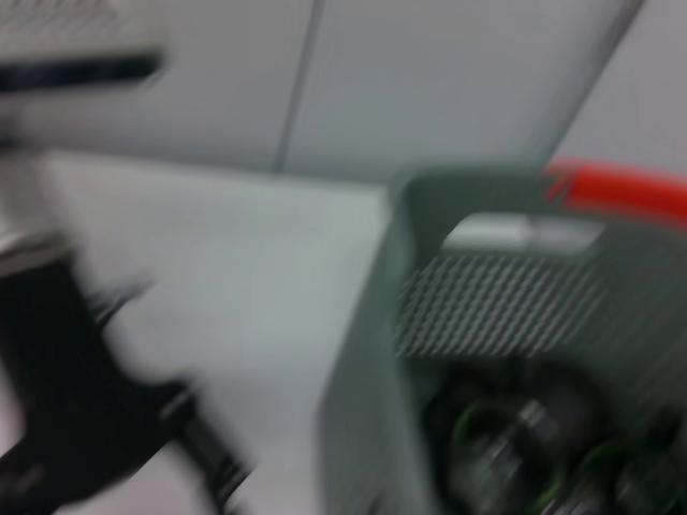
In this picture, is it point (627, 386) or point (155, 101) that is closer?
point (627, 386)

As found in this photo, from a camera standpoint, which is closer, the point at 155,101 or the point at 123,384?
the point at 123,384

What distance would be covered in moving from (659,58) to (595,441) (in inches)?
12.45

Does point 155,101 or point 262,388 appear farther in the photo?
point 155,101

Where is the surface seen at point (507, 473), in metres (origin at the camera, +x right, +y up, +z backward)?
(0.105, -0.143, -0.440)

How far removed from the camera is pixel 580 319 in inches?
19.24

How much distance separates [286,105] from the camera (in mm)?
590

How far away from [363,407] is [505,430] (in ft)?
0.496

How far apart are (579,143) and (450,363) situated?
283 mm

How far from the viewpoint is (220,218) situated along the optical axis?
56.1 cm

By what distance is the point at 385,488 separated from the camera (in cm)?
30.1

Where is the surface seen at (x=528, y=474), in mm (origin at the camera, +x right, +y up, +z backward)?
(119, -142, -436)

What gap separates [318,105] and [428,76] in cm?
10.3

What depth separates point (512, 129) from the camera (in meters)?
0.651

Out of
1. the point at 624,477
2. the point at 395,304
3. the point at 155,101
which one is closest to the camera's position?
the point at 395,304

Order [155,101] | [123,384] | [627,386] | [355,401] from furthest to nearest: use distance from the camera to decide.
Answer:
[155,101], [627,386], [355,401], [123,384]

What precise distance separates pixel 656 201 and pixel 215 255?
0.327 metres

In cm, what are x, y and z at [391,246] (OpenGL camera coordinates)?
(2.0, 0.7, -31.7)

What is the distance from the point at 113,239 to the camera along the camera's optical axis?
1.695ft

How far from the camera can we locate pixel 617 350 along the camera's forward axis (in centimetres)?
49.2

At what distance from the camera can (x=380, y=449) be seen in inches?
12.24

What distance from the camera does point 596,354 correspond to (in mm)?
498

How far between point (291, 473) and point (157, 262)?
7.84 inches
